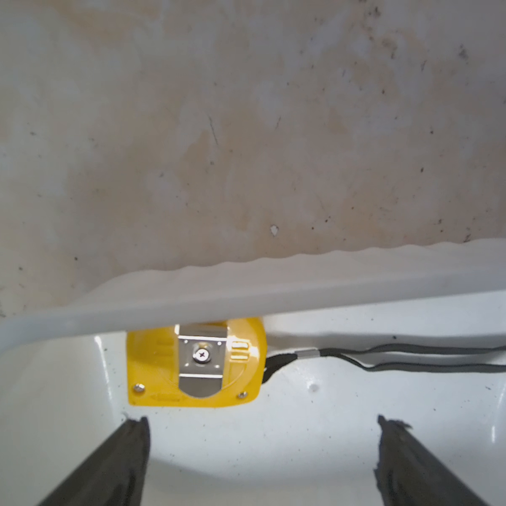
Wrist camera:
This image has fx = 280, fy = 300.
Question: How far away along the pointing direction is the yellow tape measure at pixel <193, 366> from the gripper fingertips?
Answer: 20 mm along the approach axis.

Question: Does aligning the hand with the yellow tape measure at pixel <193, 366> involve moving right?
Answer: No.

